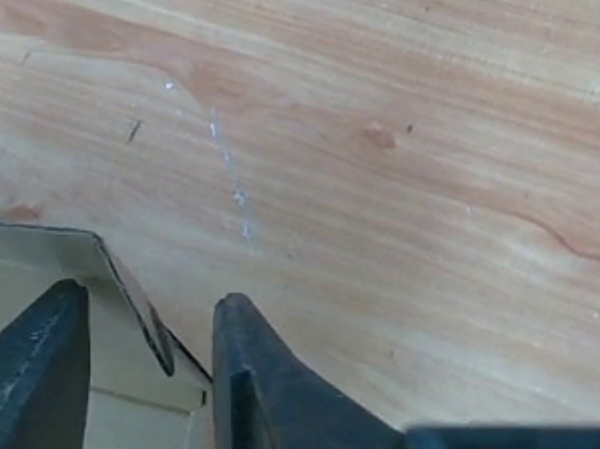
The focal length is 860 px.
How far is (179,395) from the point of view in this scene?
0.236m

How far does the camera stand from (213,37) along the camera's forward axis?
25.5cm

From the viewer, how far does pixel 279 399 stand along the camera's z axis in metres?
0.093

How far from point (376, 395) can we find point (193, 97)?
0.099 metres

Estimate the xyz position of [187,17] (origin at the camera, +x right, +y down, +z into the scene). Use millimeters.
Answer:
(-34, -63, 257)

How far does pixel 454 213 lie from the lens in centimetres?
24.0

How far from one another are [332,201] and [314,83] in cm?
3.5

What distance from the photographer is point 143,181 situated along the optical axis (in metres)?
0.250

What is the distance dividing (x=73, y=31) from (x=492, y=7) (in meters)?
0.124

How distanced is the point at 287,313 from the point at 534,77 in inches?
3.67

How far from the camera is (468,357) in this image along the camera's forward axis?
9.24 inches

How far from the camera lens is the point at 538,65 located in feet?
0.802

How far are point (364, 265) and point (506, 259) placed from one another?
3.7cm

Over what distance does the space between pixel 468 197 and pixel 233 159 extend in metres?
0.066

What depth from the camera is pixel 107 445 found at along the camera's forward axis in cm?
24.0

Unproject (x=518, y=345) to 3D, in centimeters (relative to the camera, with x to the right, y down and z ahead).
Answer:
(5.6, 3.1, 23.4)

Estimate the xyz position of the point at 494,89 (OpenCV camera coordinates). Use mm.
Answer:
(52, -37, 244)

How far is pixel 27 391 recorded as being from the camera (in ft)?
0.305
